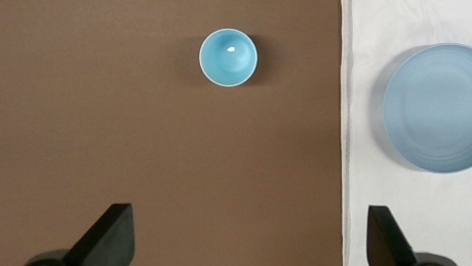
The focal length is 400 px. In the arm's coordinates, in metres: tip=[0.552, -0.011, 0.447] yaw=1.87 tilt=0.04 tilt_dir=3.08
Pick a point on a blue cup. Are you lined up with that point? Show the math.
Blue cup: at (227, 57)
Going straight down, the gripper lands at: (265, 103)
Error right in the image ≈ -0.054 m
Error up in the image ≈ 0.072 m
Image right, in the arm's axes = (cos(yaw), sin(yaw)) = (cos(1.87), sin(1.87)) = (-0.295, 0.956)
Image up, in the arm's axes = (-sin(yaw), cos(yaw)) = (-0.956, -0.295)
Move = error right × image right + error up × image up = -0.054 × (-0.295, 0.956) + 0.072 × (-0.956, -0.295) = (-0.053, -0.073) m
Goal = tip + move = (0.552, -0.011) + (-0.053, -0.073) = (0.499, -0.084) m
Length of the move = √((-0.053)² + (-0.073)²) = 0.090 m
Lined up (within 0.02 m)? 0.090 ≥ 0.02, so no
